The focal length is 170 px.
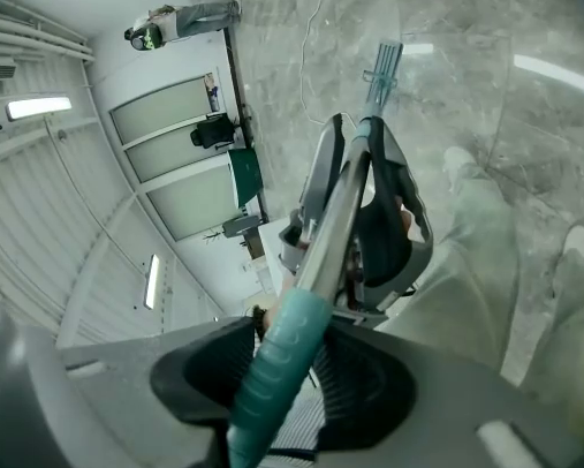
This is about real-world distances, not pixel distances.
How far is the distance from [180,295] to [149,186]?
2.721 metres

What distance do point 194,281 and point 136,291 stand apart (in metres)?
2.607

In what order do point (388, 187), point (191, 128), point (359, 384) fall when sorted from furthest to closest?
point (191, 128), point (388, 187), point (359, 384)

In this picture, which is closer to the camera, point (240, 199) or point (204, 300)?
point (240, 199)

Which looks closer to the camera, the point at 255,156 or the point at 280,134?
the point at 280,134

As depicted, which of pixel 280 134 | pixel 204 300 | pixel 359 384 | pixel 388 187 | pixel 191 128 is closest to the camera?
pixel 359 384

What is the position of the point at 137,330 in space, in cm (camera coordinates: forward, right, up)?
(196.7, -242.3, -154.1)

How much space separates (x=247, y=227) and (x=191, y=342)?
14.524ft

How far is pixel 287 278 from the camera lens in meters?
0.175

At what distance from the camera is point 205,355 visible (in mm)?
61

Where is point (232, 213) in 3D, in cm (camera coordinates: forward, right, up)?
(435.8, -156.0, 52.7)

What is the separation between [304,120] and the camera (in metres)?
1.253

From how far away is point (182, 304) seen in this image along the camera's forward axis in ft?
12.083

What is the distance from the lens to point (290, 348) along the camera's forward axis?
0.265ft

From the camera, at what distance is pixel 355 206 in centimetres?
11.2

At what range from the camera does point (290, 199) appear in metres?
2.345

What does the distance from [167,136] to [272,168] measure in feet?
7.659

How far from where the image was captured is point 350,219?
0.357 ft

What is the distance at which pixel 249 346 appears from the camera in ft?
0.321

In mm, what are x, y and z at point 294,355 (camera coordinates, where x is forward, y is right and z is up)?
(80, 2, -63)

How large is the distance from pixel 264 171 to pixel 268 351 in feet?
10.918

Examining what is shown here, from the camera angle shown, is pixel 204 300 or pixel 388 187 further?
pixel 204 300

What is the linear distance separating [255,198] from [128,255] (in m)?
2.922
